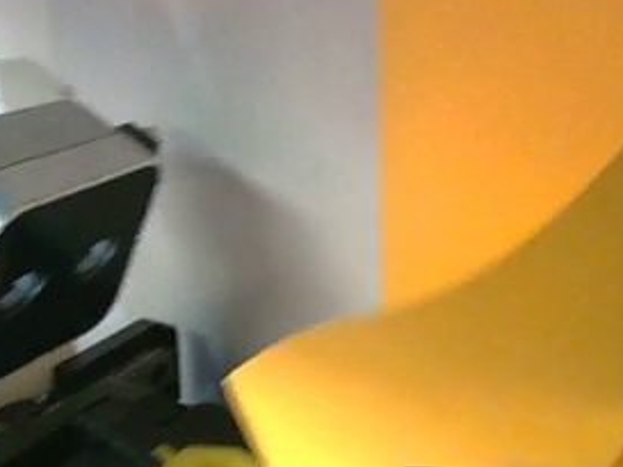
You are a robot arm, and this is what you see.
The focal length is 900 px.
The z-distance from the camera to pixel 489,345 is 14 cm.
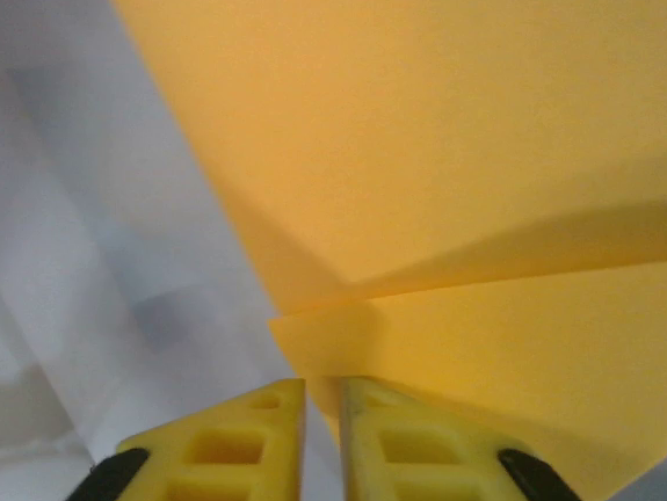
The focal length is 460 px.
The z-distance from the camera to pixel 643,280 is 6 cm.
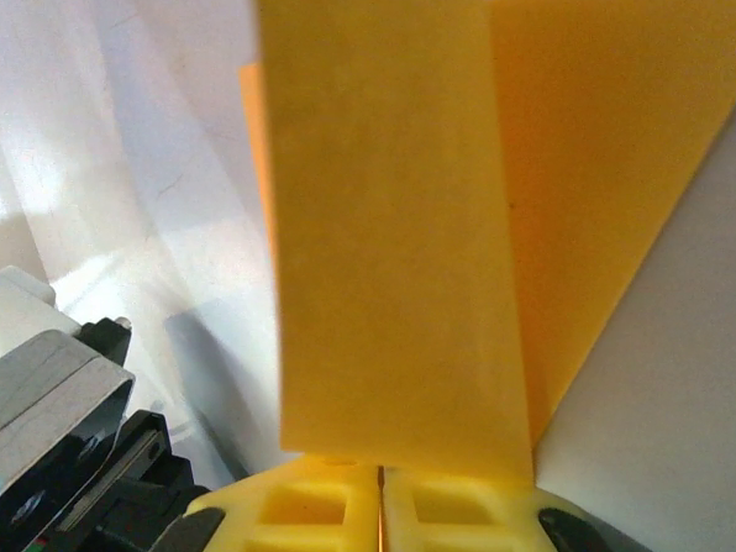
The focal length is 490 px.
The z-distance from the camera to pixel 20,38 is 25 cm.
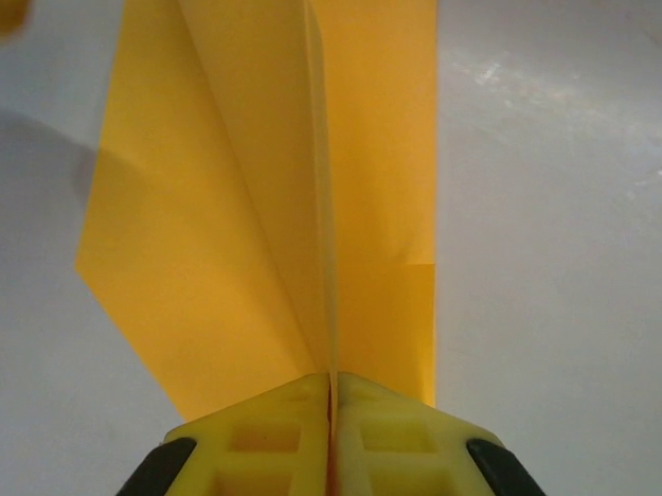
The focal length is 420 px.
The z-distance from the camera to pixel 341,182 is 10 cm.
